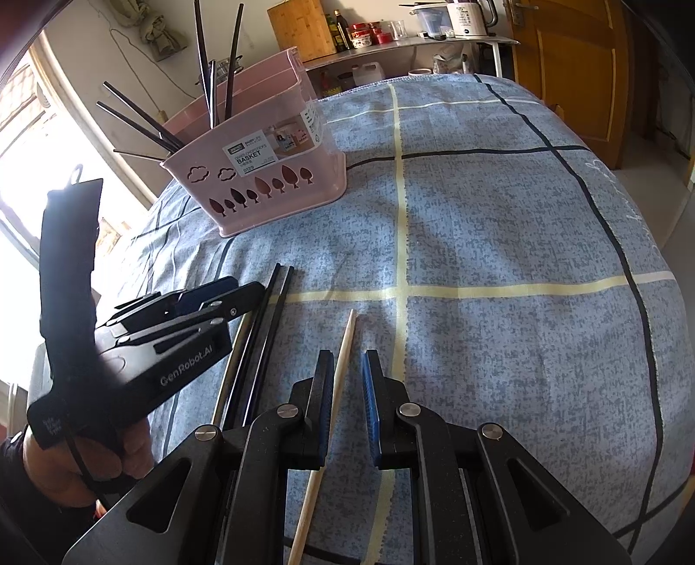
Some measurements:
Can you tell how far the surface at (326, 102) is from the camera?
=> 0.41 m
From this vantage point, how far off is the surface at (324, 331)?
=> 0.16 m
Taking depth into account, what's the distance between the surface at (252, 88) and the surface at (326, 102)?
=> 0.29 m
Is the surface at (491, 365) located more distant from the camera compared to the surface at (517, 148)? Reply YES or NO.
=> NO
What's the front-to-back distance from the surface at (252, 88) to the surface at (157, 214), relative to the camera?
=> 0.24 m
